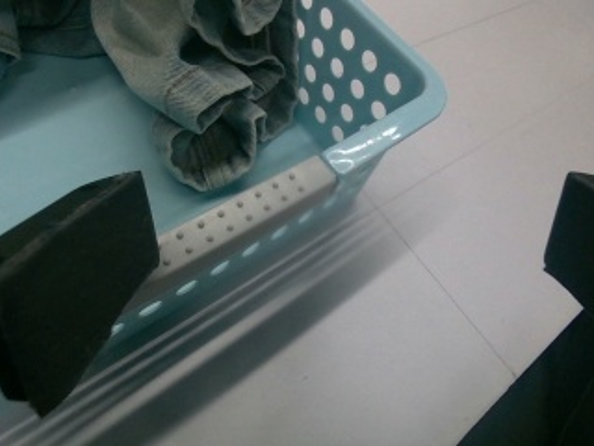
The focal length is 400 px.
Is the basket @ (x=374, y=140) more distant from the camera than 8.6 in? No.
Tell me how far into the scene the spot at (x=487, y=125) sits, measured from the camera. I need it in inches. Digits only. 10.3
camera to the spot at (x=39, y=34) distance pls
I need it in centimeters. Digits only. 22.6
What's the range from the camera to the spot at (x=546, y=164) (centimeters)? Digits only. 25.4
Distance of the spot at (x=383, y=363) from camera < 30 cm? Yes.
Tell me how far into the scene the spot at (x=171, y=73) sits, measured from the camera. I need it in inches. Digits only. 6.5
